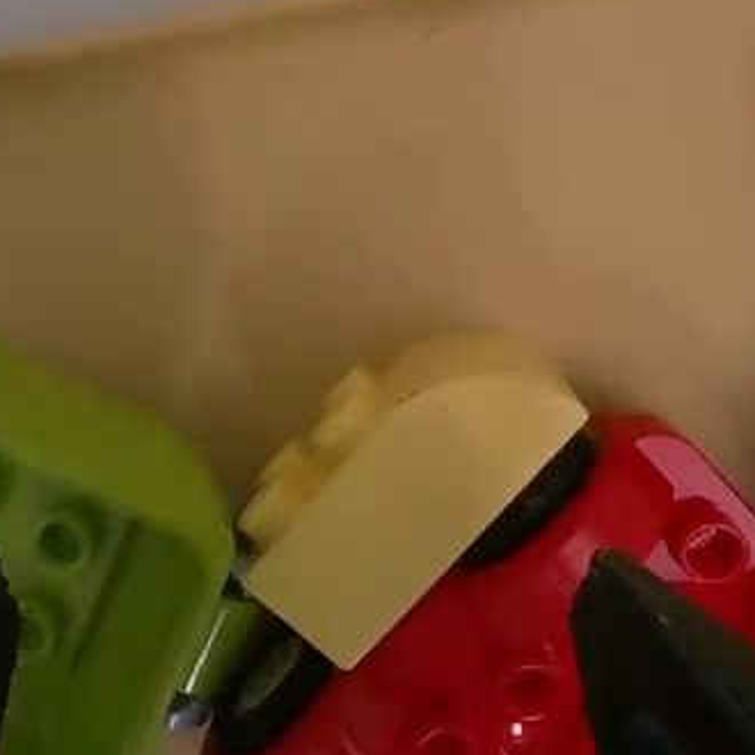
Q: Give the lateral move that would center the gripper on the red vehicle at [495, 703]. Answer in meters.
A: 0.029 metres to the right.
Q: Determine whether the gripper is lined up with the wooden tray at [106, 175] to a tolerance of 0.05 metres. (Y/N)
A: Y.
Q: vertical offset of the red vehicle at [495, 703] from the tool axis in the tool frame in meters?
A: 0.035 metres down.
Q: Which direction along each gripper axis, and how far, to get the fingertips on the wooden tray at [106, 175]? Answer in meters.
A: 0.030 metres to the left, then 0.023 metres up, then 0.069 metres forward.
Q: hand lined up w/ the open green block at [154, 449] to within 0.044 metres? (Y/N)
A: Y.
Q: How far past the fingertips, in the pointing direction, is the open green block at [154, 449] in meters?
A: 0.034 metres.
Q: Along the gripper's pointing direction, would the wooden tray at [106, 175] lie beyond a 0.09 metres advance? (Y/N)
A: N.
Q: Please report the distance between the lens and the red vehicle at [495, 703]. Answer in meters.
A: 0.123 metres.
